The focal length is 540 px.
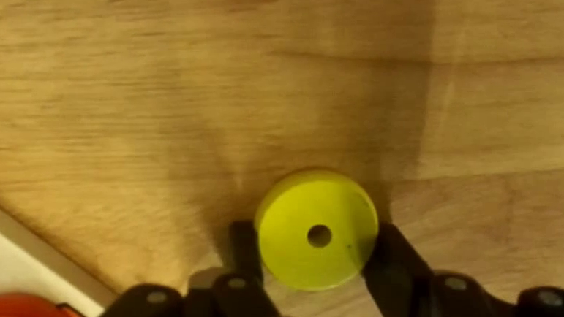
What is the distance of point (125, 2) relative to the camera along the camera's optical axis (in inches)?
5.66

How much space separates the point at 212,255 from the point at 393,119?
69mm

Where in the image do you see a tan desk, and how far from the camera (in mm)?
(77, 69), 147 mm

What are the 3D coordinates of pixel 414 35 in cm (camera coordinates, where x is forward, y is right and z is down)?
(15.6, 3.6, -3.4)

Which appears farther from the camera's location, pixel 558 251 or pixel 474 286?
pixel 558 251

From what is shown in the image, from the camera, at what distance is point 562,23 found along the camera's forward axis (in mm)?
160

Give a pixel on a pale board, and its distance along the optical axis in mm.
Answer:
(4, 262), 150 mm

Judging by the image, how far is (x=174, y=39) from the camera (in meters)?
0.148

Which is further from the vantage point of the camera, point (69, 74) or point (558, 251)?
point (558, 251)

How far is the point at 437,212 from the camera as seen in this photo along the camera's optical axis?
17.3 centimetres

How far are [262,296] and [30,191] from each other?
0.084 m

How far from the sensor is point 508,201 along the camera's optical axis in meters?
0.175

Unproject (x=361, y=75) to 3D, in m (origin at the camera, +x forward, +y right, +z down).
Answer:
(0.158, 0.022, -0.023)

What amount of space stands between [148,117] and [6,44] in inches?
1.72

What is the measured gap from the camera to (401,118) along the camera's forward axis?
16.3cm

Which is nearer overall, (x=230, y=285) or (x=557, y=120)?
(x=230, y=285)

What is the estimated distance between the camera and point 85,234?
0.163 m

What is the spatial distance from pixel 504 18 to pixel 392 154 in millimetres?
47

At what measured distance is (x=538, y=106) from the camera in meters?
0.167
